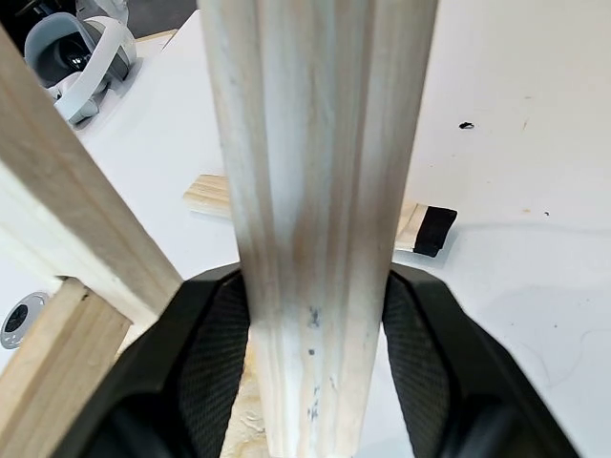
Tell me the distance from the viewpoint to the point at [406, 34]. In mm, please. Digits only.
48
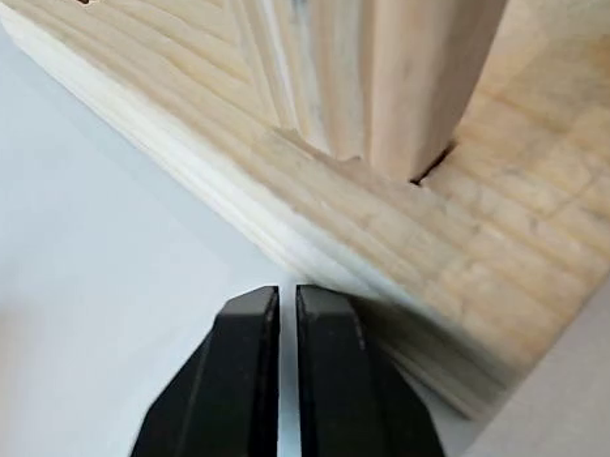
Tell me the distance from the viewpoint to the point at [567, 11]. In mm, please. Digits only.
106
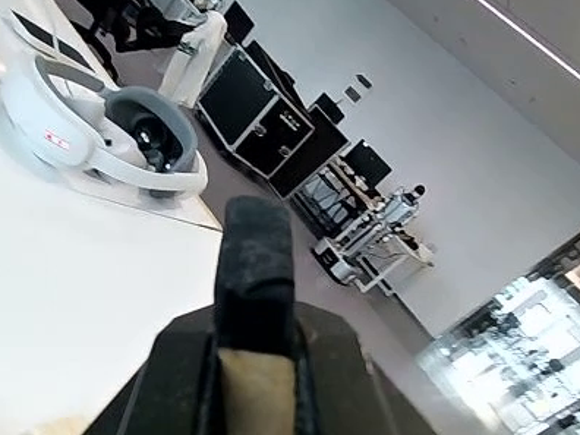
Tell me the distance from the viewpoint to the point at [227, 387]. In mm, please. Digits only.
72
